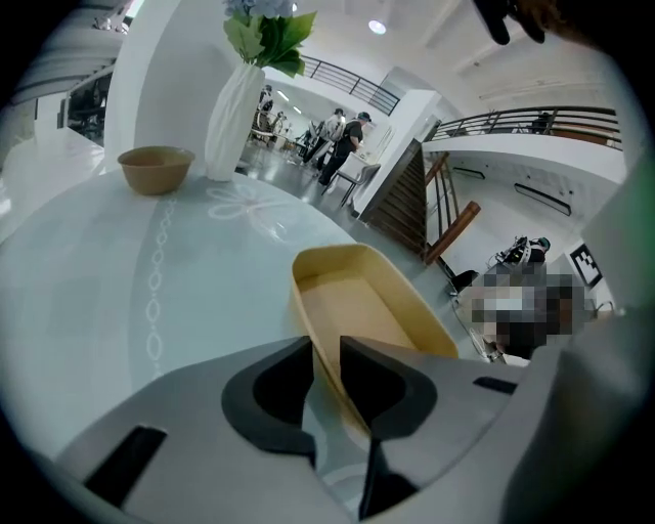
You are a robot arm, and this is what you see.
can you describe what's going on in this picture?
a gripper is reaching toward a shallow tan tray on a table with a light cloth on it, which also holds a bowl and a vase of flowers. behind it is a big white room with stairs and railings, and some people are in the background.

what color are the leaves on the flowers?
green

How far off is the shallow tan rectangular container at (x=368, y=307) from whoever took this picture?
0.152 metres

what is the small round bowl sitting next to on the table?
the bowl is next to the white vase with flowers in it.

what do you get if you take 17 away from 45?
45 minus 17 is 28.

